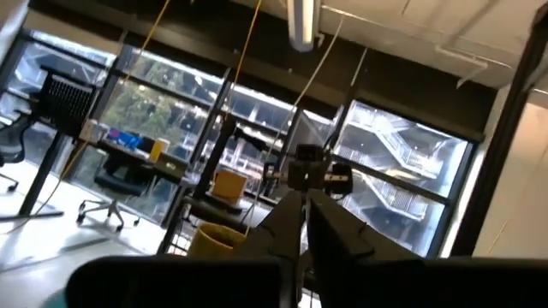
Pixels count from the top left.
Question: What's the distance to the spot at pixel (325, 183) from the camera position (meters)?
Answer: 0.57 m.

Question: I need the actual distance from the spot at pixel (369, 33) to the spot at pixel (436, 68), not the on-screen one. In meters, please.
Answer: 0.88 m.

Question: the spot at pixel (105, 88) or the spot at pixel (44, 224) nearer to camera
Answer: The spot at pixel (44, 224).

